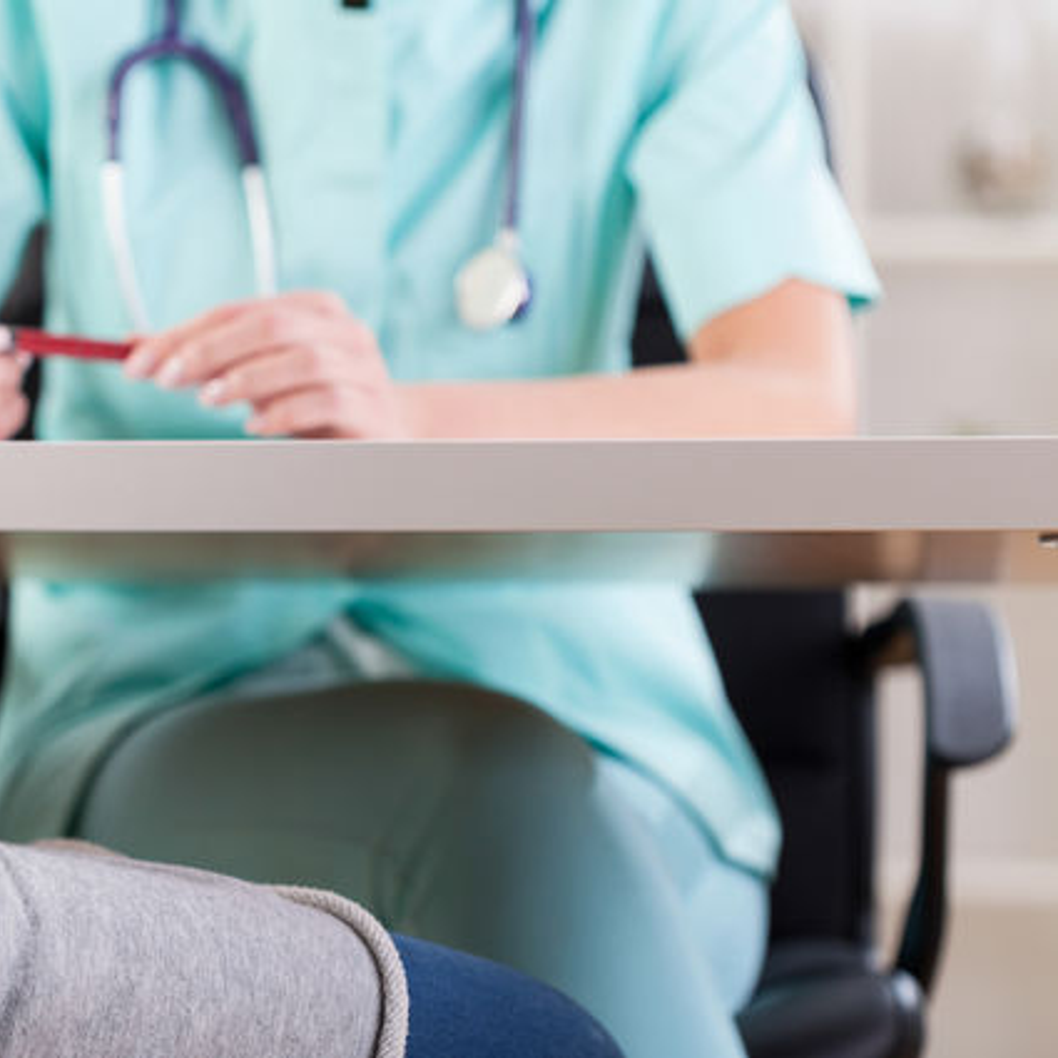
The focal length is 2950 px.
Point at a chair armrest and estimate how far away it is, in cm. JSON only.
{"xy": [952, 735], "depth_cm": 176.4}
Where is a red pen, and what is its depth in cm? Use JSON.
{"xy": [51, 342], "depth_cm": 156.0}
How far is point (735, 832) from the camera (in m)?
1.69
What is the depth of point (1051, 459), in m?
1.22
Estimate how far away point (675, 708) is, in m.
1.75
